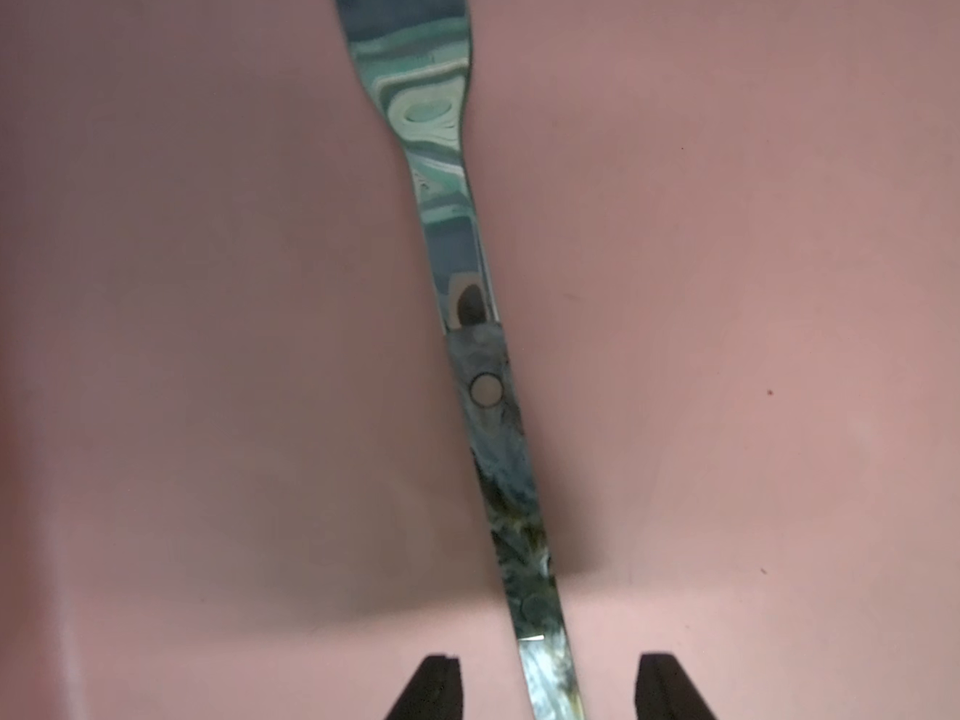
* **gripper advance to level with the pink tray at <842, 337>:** 4.8 cm.
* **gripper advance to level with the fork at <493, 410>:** 3.3 cm.
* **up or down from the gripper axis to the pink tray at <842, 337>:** Up.
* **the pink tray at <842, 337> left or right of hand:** Right.
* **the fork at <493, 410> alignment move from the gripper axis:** Left 1.3 cm, up 3.7 cm.
